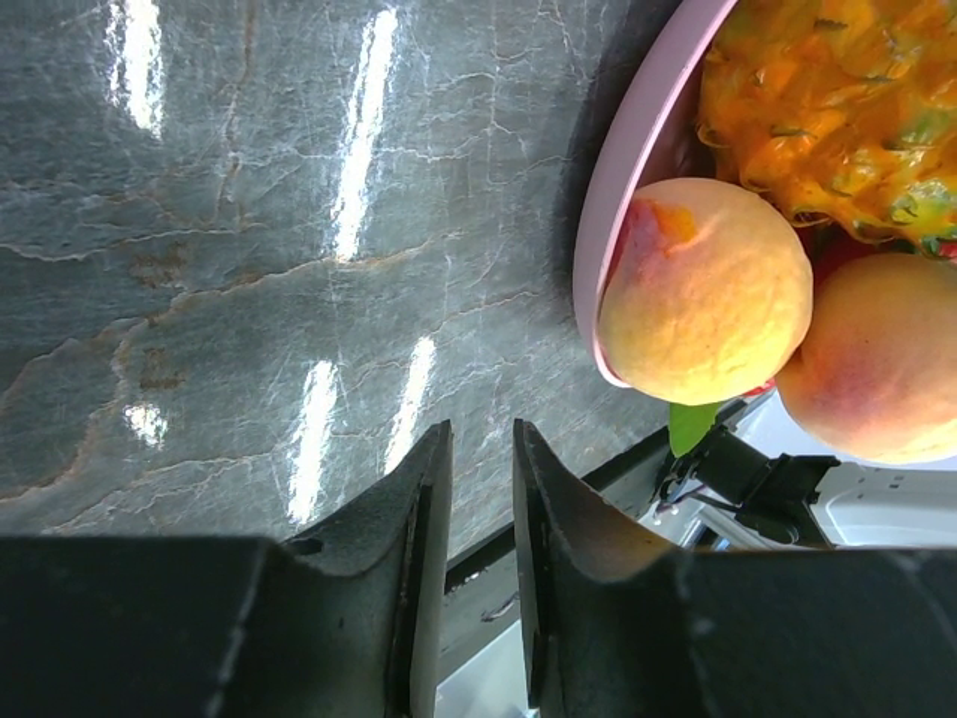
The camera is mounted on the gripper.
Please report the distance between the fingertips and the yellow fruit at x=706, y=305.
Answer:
Looks like 8.7 centimeters.
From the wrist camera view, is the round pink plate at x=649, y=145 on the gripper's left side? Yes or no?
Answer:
no
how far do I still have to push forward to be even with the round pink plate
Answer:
6.8 centimeters or so.
